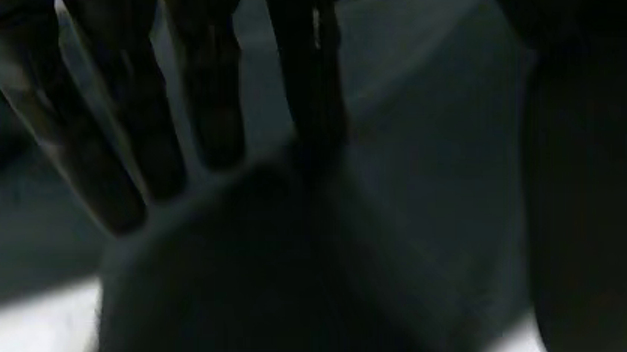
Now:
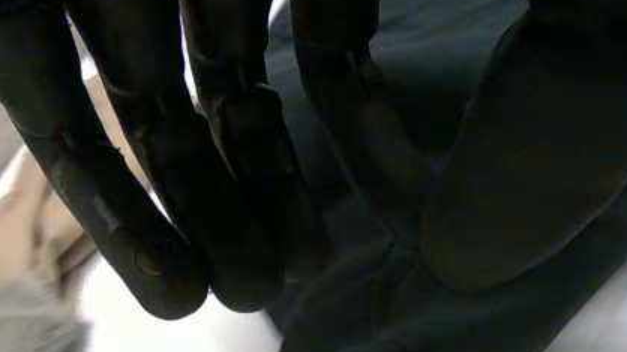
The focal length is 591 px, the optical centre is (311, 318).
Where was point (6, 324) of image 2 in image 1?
out of view
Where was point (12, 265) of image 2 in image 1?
out of view
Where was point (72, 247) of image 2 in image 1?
out of view
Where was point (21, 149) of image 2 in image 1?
out of view
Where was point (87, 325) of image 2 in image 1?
out of view
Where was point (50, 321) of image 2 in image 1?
out of view
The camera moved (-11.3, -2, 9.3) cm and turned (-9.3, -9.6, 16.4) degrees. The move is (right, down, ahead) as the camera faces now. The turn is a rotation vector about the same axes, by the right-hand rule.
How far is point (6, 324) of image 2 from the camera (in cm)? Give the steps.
Same point in image 1: out of view, so can't triangulate
Depth ≈ 26.5 cm
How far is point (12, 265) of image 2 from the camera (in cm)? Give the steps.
Same point in image 1: out of view, so can't triangulate
Depth ≈ 31.2 cm
